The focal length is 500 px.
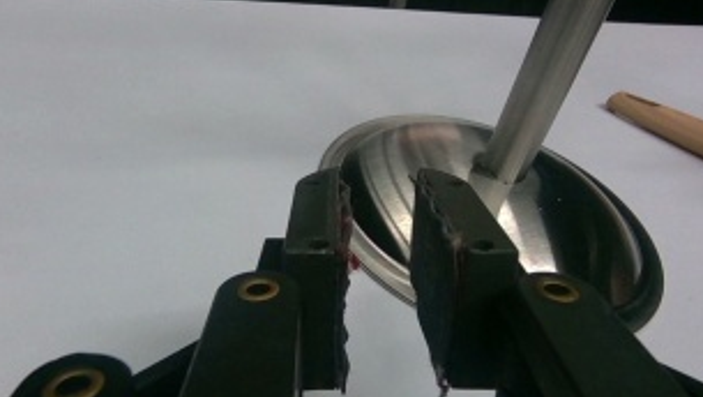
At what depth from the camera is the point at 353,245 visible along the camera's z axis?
18.5 centimetres

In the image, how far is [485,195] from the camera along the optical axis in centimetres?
21.7

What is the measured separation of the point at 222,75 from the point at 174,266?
0.147 metres

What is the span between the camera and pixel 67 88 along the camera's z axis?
237mm

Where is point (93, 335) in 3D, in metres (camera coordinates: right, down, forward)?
(-0.073, 0.039, 0.139)

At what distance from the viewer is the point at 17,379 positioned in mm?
125

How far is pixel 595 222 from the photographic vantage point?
22.1 centimetres

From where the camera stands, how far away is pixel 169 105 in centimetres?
24.3

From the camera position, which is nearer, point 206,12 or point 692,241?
point 692,241

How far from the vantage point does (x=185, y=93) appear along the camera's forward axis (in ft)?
0.835

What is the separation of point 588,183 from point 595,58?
0.233 meters

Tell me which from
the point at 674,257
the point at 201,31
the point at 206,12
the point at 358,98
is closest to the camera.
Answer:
the point at 674,257

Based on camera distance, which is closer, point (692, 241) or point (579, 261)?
point (579, 261)

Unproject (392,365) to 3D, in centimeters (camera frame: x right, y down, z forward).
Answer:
(1.2, 5.0, 15.1)

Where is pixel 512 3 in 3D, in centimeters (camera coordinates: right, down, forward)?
(65.5, -79.3, 205.6)

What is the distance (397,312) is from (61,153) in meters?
0.148

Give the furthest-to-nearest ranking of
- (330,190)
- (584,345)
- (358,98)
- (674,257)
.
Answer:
(358,98)
(674,257)
(330,190)
(584,345)

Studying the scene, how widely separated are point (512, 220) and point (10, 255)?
18.4 centimetres

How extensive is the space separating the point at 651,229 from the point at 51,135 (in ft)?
0.892

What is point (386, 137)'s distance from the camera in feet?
0.820

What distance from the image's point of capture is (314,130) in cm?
25.0

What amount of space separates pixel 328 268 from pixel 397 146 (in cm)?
17.6

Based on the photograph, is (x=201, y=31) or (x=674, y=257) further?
(x=201, y=31)
